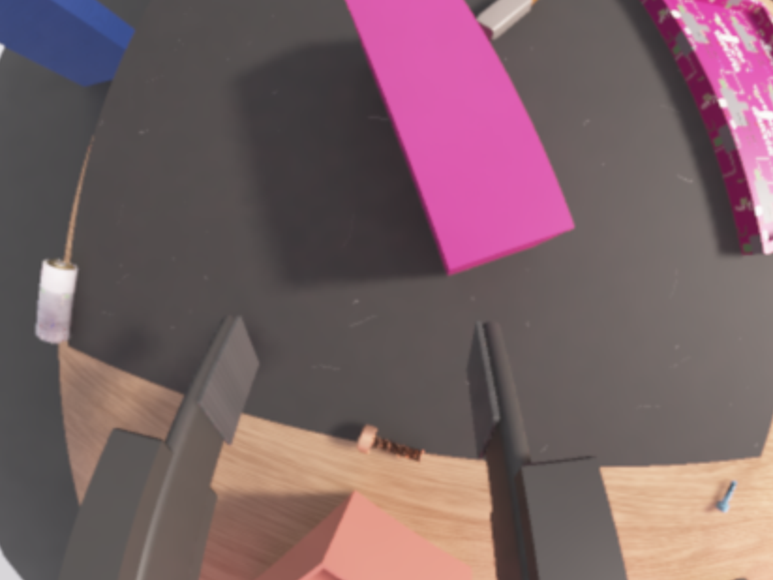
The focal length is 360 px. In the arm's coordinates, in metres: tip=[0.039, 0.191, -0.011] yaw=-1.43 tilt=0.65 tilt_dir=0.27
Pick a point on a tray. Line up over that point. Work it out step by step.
Tray: pixel (751, 111)
Spot straight below the gripper: (395, 319)
Error right in the image ~ 0.257 m
Error up in the image ~ 0.155 m
Image right, in the arm's axes = (cos(yaw), sin(yaw)) = (cos(-1.43), sin(-1.43)) = (0.140, -0.990)
Image up, in the arm's axes = (-sin(yaw), cos(yaw)) = (0.990, 0.140)
Move = error right * image right + error up * image up = 0.257 * (0.140, -0.990) + 0.155 * (0.990, 0.140) = (0.189, -0.233) m
Goal = tip + move = (0.039, 0.191) + (0.189, -0.233) = (0.228, -0.042) m
Length of the move = sqrt(0.189**2 + (-0.233)**2) = 0.300 m
Already lined up (within 0.02 m)? 0.300 >= 0.02, so no
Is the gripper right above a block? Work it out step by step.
Block: pixel (456, 119)
Spot straight below the gripper: (395, 319)
Error right in the image ~ 0.029 m
Error up in the image ~ 0.077 m
Image right, in the arm's axes = (cos(yaw), sin(yaw)) = (cos(-1.43), sin(-1.43)) = (0.140, -0.990)
Image up, in the arm's axes = (-sin(yaw), cos(yaw)) = (0.990, 0.140)
Move = error right * image right + error up * image up = 0.029 * (0.140, -0.990) + 0.077 * (0.990, 0.140) = (0.080, -0.018) m
Goal = tip + move = (0.039, 0.191) + (0.080, -0.018) = (0.119, 0.173) m
Length of the move = sqrt(0.080**2 + (-0.018)**2) = 0.082 m
Lined up (within 0.02 m)? 0.082 >= 0.02, so no
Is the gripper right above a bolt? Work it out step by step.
Bolt: pixel (376, 442)
Spot straight below the gripper: (395, 319)
Error right in the image ~ -0.008 m
Error up in the image ~ -0.064 m
Image right, in the arm's axes = (cos(yaw), sin(yaw)) = (cos(-1.43), sin(-1.43)) = (0.140, -0.990)
Image up, in the arm's axes = (-sin(yaw), cos(yaw)) = (0.990, 0.140)
Move = error right * image right + error up * image up = -0.008 * (0.140, -0.990) + (-0.064) * (0.990, 0.140) = (-0.064, -0.001) m
Goal = tip + move = (0.039, 0.191) + (-0.064, -0.001) = (-0.025, 0.190) m
Length of the move = sqrt((-0.064)**2 + (-0.001)**2) = 0.064 m
Lined up (within 0.02 m)? 0.064 >= 0.02, so no
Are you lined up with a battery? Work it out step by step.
Battery: pixel (55, 301)
Spot straight below the gripper: (395, 319)
Error right in the image ~ -0.271 m
Error up in the image ~ 0.005 m
Image right, in the arm's axes = (cos(yaw), sin(yaw)) = (cos(-1.43), sin(-1.43)) = (0.140, -0.990)
Image up, in the arm's axes = (-sin(yaw), cos(yaw)) = (0.990, 0.140)
Move = error right * image right + error up * image up = -0.271 * (0.140, -0.990) + 0.005 * (0.990, 0.140) = (-0.033, 0.269) m
Goal = tip + move = (0.039, 0.191) + (-0.033, 0.269) = (0.006, 0.460) m
Length of the move = sqrt((-0.033)**2 + 0.269**2) = 0.271 m
Lined up (within 0.02 m)? 0.271 >= 0.02, so no
